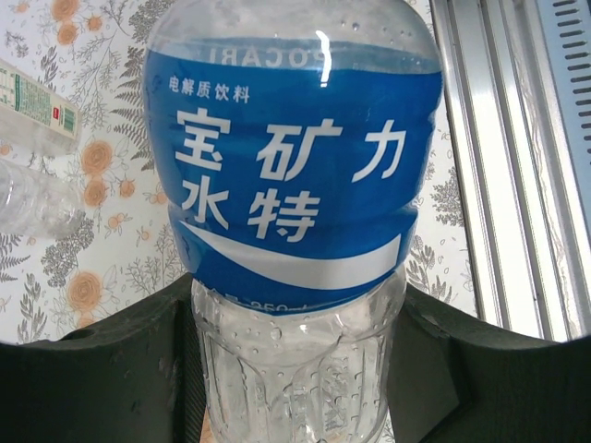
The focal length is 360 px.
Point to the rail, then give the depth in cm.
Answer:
(499, 166), 31.7 cm

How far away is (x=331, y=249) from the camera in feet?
0.24

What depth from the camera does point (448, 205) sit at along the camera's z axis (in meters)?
0.32

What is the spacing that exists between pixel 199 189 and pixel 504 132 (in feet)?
1.10

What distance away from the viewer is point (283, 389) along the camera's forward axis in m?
0.10

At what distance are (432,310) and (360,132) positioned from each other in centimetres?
5.2

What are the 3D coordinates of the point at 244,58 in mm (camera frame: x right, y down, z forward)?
(-8, -27, 59)

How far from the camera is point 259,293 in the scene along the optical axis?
0.251ft

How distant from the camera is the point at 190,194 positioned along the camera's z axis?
2.72 inches

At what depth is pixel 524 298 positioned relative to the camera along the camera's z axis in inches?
11.64

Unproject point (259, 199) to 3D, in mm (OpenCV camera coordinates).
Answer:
(-6, -4, 66)

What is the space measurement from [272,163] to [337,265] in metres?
0.03

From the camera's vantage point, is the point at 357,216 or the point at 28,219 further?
the point at 28,219

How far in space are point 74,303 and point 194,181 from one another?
1.263ft

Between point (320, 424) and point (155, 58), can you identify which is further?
point (320, 424)

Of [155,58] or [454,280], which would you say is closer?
[155,58]

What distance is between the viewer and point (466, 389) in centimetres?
6.1

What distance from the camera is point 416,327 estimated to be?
0.09m

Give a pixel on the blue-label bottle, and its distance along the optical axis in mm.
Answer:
(286,213), 67 mm
